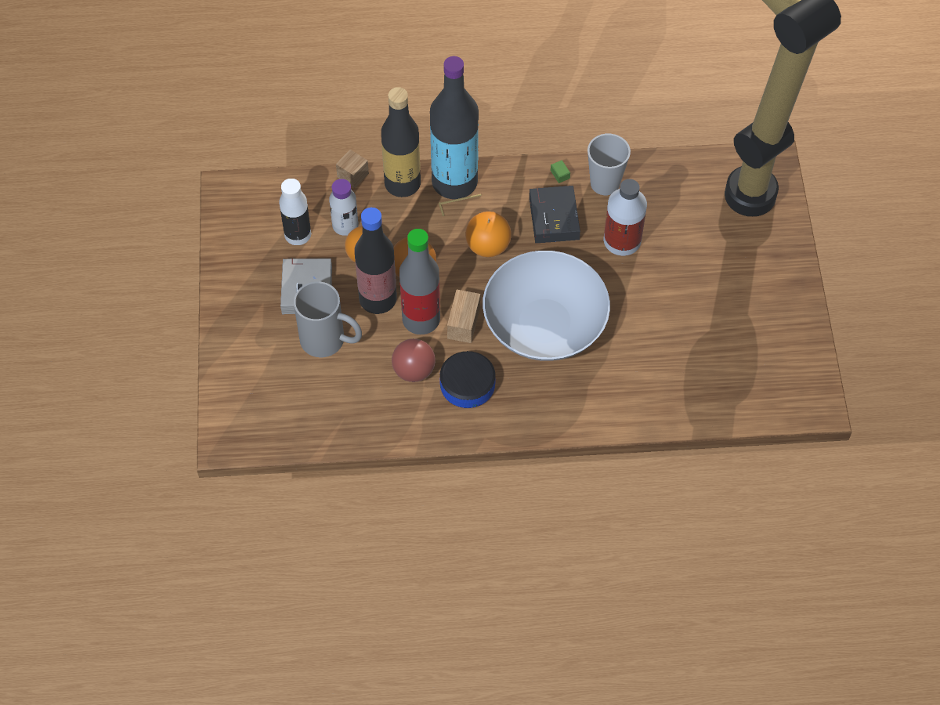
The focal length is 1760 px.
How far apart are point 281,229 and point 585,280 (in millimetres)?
502

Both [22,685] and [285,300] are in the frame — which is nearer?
[285,300]

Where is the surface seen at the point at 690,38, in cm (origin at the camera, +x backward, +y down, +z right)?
(-396.9, -70.7, 49.7)

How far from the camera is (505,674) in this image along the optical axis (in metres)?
3.23

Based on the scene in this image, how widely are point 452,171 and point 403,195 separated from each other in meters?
0.11

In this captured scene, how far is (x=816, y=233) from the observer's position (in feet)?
12.17

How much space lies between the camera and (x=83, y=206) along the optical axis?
373.9 cm

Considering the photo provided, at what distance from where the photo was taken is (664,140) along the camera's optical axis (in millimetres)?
3828

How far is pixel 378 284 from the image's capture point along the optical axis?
2.70 metres

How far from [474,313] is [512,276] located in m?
0.10

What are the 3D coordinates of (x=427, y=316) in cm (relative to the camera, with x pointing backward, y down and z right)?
(-271.3, -5.6, -6.6)

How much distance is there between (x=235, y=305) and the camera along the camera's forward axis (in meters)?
2.78

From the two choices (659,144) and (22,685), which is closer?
(22,685)

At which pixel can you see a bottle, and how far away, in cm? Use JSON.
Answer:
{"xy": [419, 286], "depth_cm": 263.6}

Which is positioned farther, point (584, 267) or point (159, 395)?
point (159, 395)

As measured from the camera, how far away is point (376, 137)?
150.81 inches

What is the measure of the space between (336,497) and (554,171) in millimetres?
866

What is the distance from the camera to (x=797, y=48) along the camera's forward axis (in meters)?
2.48
